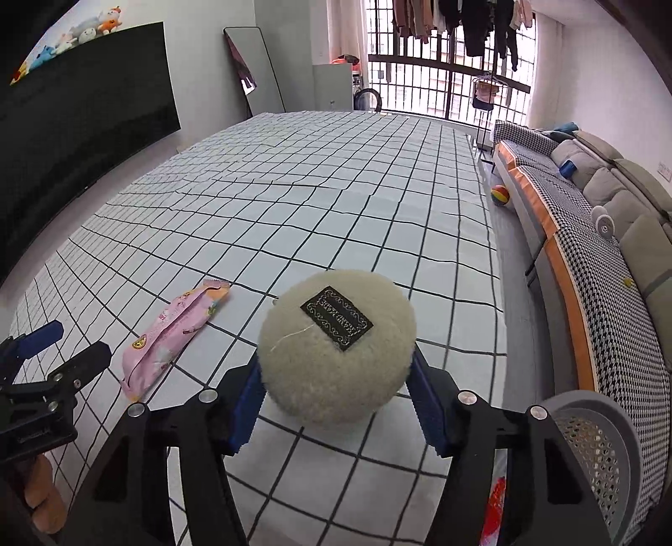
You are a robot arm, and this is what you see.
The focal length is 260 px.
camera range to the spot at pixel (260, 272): 23.8 centimeters
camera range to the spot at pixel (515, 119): 238.1 centimeters
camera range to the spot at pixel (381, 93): 289.1 centimeters
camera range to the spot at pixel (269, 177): 38.6 centimeters
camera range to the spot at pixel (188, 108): 119.1 centimeters
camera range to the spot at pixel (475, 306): 19.8 centimeters
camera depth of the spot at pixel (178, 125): 114.6 centimeters
